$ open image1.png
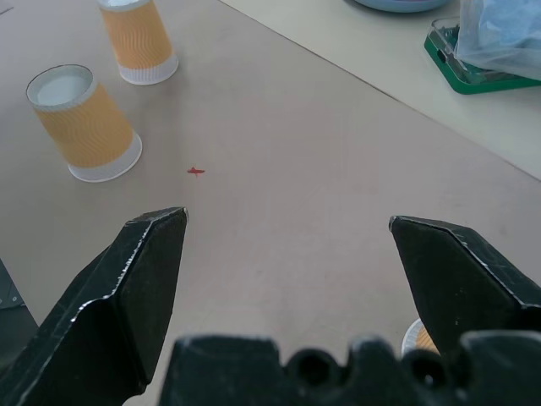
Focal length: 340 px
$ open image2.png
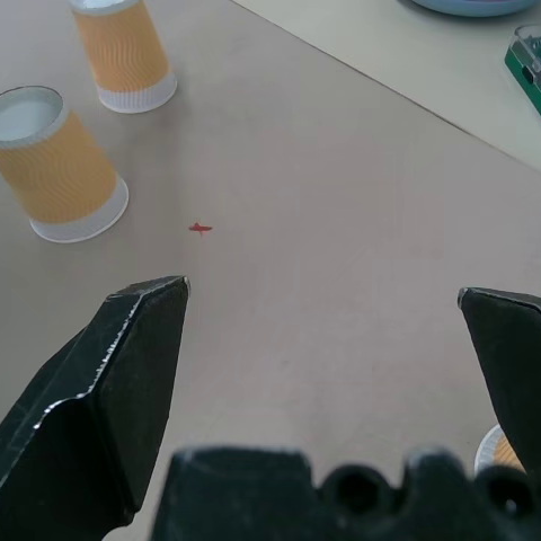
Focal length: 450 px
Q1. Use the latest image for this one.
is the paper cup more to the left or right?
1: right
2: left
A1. 2

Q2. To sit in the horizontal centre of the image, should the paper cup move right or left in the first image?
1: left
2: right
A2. 2

